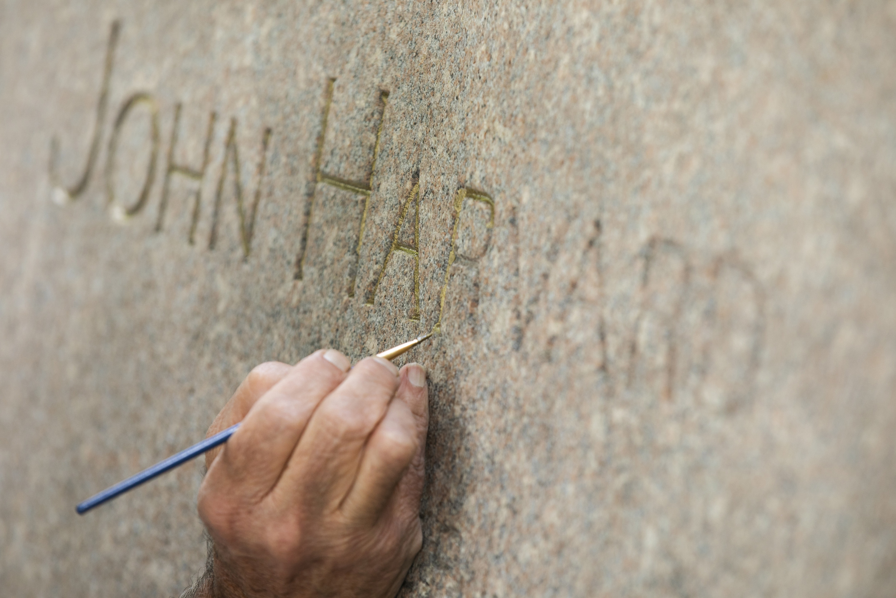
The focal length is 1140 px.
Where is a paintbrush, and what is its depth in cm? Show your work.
Position in the image: (199, 448)
Endpoints: (75, 507), (430, 333)
Size in pixels = √((430 - 75)² + (507 - 333)²) = 395 px
Physical size ≈ 15.2 cm
Distance from the camera = focal length · physical size / size in pixels = 1140 · 15.2 / 395 = 43.9 cm
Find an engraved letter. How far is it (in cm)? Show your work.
Position in the image: (339, 185)
Endpoints: (334, 79), (348, 296)
Size in pixels = √((348 - 334)² + (296 - 79)²) = 217 px
Physical size ≈ 10.3 cm
Distance from the camera = focal length · physical size / size in pixels = 1140 · 10.3 / 217 = 54.1 cm
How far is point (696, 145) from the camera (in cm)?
37.7
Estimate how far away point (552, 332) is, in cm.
41.7
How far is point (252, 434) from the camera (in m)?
0.42
